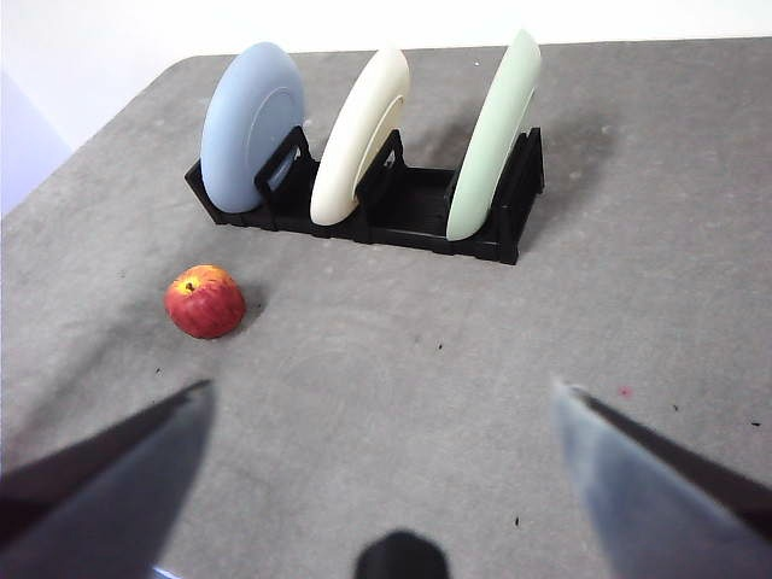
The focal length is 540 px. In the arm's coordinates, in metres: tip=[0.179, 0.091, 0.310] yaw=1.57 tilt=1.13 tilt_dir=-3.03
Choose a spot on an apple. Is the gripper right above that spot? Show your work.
Apple: pixel (205, 304)
Spot straight below the gripper: below the picture
Gap right in the picture ≈ -0.247 m
Gap up in the picture ≈ 0.281 m
Picture right, in the arm's axes = (cos(yaw), sin(yaw)) = (cos(1.57), sin(1.57)) = (0.001, 1.000)
Picture up, in the arm's axes = (-sin(yaw), cos(yaw)) = (-1.000, 0.001)
Move = gap right × picture right + gap up × picture up = -0.247 × (0.001, 1.000) + 0.281 × (-1.000, 0.001) = (-0.281, -0.247) m
New position = tip + move = (0.179, 0.091) + (-0.281, -0.247) = (-0.102, -0.156) m
Length of the move = √((-0.281)² + (-0.247)²) = 0.374 m
Lined up (within 0.02 m)? 0.374 ≥ 0.02, so no
